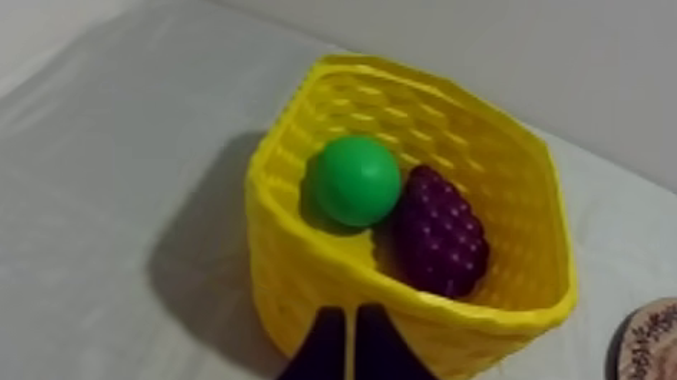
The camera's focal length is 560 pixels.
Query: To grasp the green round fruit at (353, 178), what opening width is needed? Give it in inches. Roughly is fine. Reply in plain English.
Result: The span of the green round fruit at (353, 178) from edge to edge is 3 in.
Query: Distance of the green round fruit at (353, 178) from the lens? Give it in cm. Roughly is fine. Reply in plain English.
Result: From the viewpoint of this photo, the green round fruit at (353, 178) is 38 cm away.
